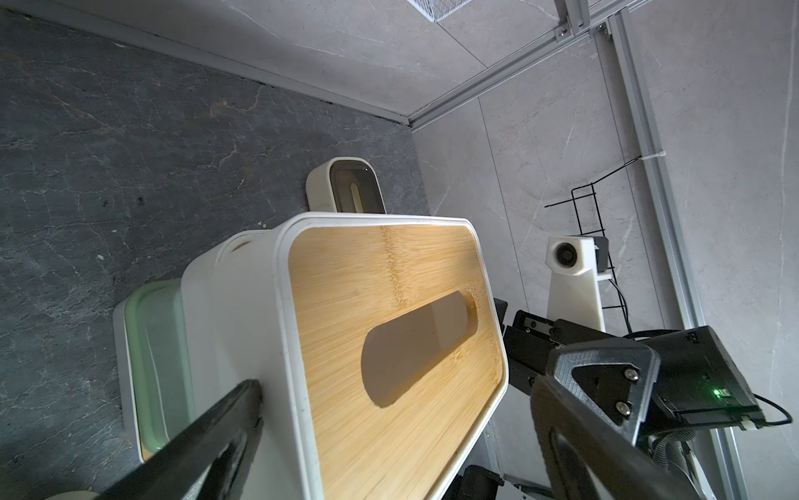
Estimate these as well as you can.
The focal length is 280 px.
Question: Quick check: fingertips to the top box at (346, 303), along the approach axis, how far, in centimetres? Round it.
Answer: 3 cm along the approach axis.

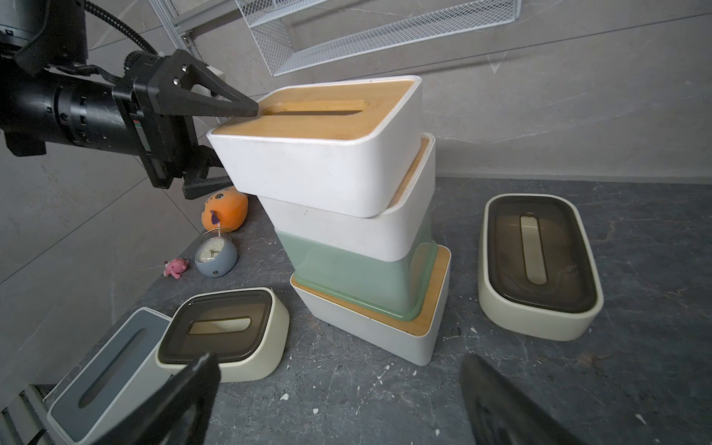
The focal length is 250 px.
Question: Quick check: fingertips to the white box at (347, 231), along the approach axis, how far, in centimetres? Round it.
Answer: 15 cm along the approach axis.

